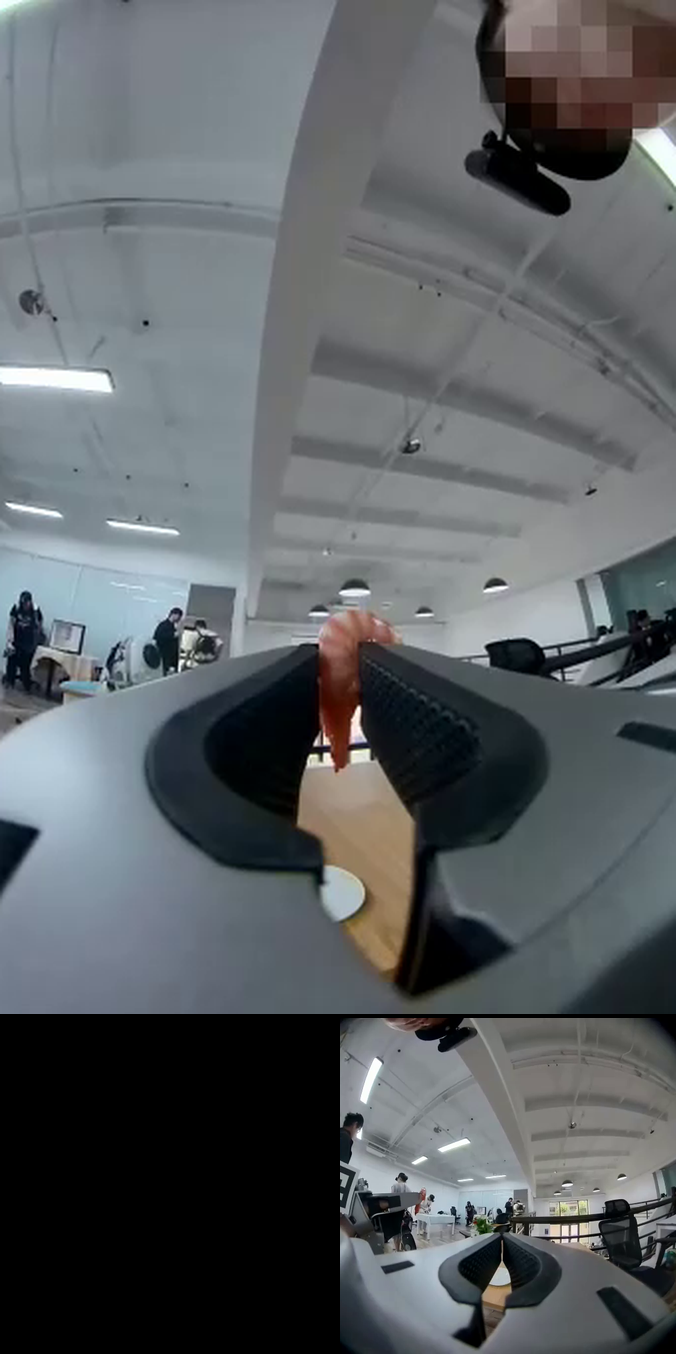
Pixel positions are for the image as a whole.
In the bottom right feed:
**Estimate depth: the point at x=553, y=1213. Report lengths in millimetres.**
6558 mm

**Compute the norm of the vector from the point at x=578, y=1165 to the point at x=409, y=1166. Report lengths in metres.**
9.496 m

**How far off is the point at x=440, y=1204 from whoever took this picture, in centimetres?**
556.1 cm

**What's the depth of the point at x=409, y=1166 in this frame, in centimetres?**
380.4 cm

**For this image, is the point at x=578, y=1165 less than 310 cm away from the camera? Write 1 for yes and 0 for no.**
0

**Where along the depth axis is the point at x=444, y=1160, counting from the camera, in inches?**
191.3 in

